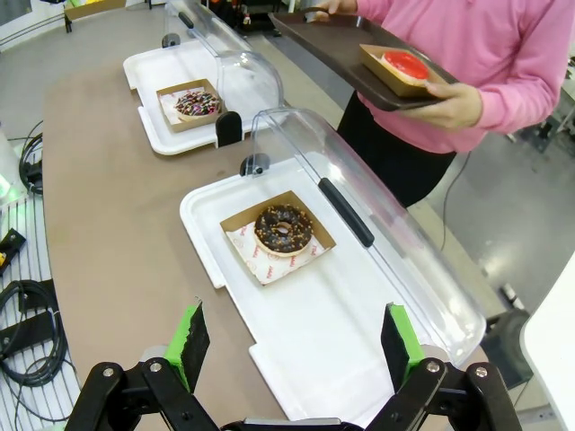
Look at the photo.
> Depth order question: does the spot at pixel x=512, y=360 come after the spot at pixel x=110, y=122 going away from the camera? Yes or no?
yes
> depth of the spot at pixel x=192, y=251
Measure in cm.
Depth: 51.0 cm.
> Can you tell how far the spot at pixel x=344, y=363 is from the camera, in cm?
43.5 cm.
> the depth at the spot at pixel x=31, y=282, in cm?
Looks like 54.7 cm.
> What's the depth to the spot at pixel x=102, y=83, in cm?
It's roughly 73.6 cm from the lens.
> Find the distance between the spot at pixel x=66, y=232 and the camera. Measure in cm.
It's about 49.0 cm away.
